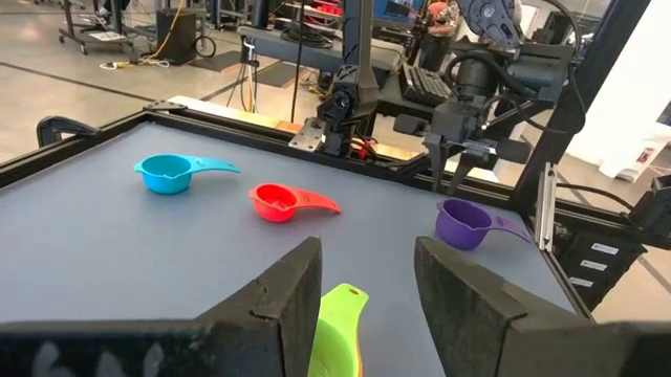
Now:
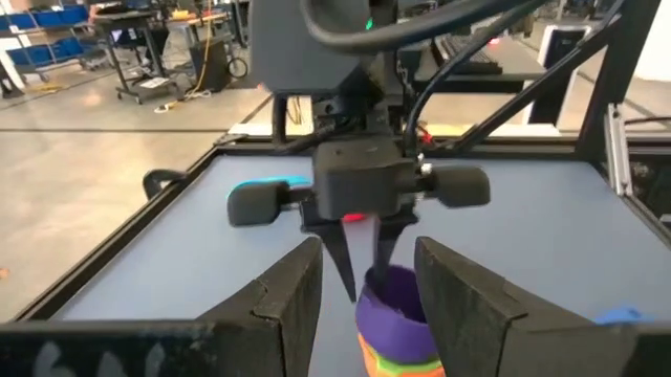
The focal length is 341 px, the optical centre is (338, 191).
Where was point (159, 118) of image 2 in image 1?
[103, 75]
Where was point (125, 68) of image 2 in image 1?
[76, 12]
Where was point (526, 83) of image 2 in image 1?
hidden
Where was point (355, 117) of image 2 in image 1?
moved
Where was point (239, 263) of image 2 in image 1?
[129, 243]
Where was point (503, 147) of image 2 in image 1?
[447, 181]
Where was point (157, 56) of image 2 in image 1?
[118, 10]
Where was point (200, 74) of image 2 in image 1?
[162, 42]
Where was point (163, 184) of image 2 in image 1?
[63, 135]
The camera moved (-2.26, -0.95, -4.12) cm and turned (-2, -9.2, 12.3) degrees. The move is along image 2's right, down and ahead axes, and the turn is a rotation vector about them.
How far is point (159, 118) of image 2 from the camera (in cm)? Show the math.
Same point in image 1: (103, 75)
Lens distortion: small
With the camera's turn undone = (103, 75) rotated by (2, 9.2, -12.3) degrees = (156, 116)
Parallax in x = 156 - 159 = -3 px, too small to triangulate
Depth by eye ≈ 347.0 cm
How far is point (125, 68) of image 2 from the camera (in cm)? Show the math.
Same point in image 1: (76, 12)
Lens distortion: small
With the camera's turn undone = (76, 12) rotated by (2, 9.2, -12.3) degrees = (122, 66)
Parallax in x = 122 - 125 = -3 px, too small to triangulate
Depth by eye ≈ 443.8 cm
